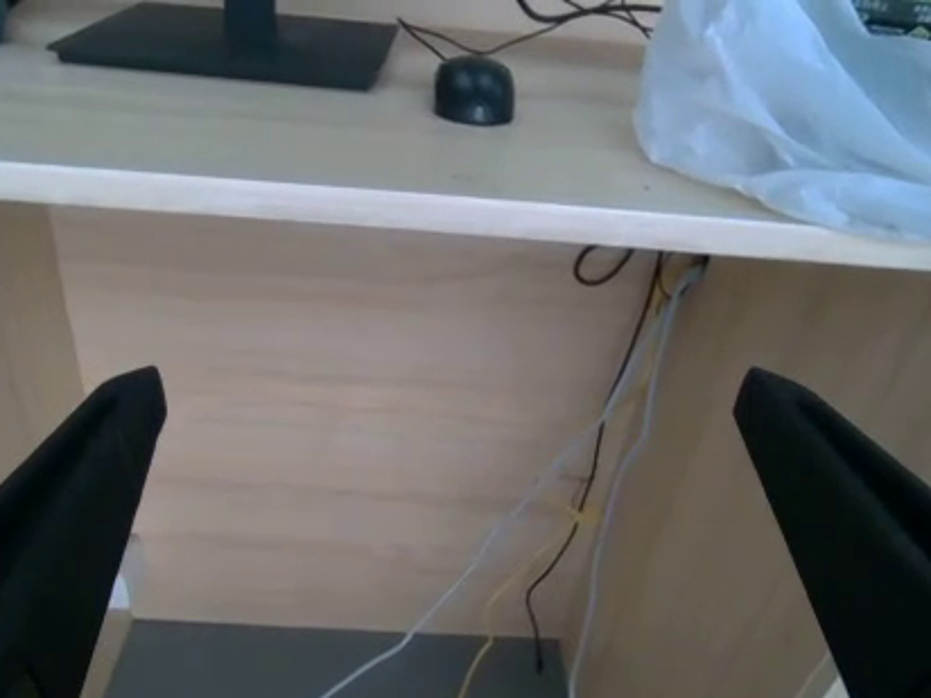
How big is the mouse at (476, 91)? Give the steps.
Real size: about 5.0 cm
Opposite edges: (434, 91), (514, 91)
Apparent size = 514 - 434 = 80 px
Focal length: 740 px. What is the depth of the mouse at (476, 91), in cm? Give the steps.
Distance = focal length * real size / apparent size = 740 * 5.0 / 80 = 46.2 cm
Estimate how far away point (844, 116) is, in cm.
33.8
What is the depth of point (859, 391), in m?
0.56
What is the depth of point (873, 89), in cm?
33.1
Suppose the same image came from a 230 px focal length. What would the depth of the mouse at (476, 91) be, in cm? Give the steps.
Distance = focal length * real size / apparent size = 230 * 5.0 / 80 = 14.4 cm
